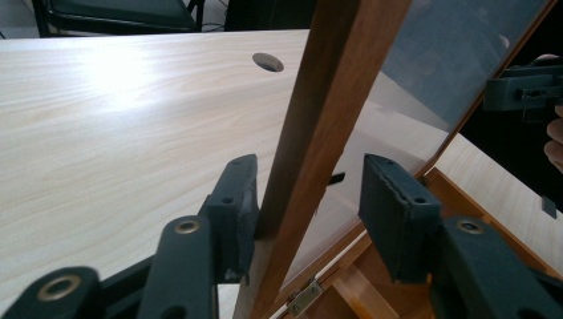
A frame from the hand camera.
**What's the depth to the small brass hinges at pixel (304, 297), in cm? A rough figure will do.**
It's 16 centimeters away.

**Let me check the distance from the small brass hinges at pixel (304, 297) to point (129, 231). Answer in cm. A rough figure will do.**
It comes to 13 centimeters.

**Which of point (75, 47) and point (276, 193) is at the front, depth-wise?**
Point (276, 193), it seems.

